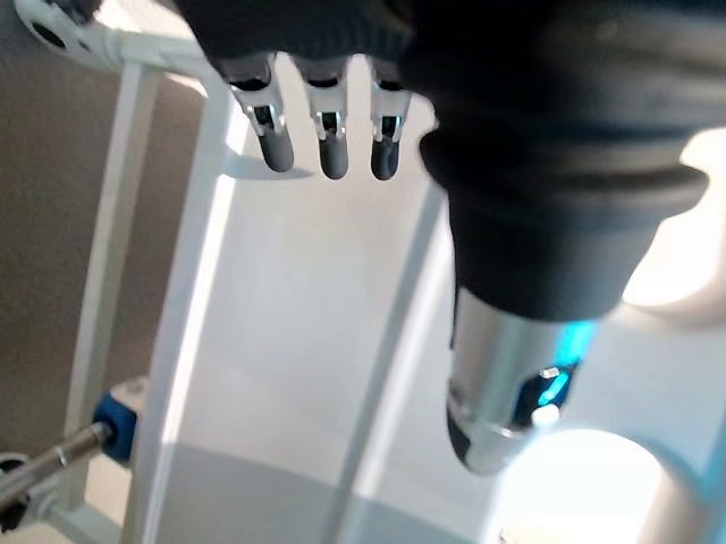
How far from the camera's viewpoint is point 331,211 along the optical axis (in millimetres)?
183

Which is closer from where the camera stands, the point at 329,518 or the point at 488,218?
the point at 488,218

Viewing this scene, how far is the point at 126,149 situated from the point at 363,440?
47.4 centimetres

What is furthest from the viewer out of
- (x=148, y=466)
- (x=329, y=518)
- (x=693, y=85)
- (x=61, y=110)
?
(x=61, y=110)

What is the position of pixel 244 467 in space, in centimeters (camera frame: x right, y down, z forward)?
(-7.4, 10.3, 21.1)

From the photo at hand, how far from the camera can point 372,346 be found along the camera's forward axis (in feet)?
0.602

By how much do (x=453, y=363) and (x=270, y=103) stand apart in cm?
11.4

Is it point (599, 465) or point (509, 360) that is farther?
point (599, 465)

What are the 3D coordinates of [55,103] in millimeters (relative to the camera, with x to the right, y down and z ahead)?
(-436, -262, 487)

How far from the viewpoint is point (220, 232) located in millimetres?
200

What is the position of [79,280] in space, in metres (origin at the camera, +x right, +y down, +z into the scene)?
(-0.486, -0.021, 0.596)

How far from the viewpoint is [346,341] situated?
0.187m

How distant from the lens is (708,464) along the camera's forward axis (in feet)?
0.533

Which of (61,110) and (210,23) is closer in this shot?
(210,23)

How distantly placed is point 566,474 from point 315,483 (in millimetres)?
132

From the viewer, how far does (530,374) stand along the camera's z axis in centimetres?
7.0

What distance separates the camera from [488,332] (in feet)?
0.226

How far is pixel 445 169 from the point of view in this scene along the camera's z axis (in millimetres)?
61

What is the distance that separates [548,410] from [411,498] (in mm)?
137

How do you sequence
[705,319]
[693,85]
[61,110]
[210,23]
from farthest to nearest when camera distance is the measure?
[61,110] → [705,319] → [210,23] → [693,85]

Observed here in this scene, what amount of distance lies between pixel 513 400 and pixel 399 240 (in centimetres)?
11.2

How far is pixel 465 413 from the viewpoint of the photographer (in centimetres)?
8.2

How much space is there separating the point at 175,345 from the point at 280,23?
0.204 m
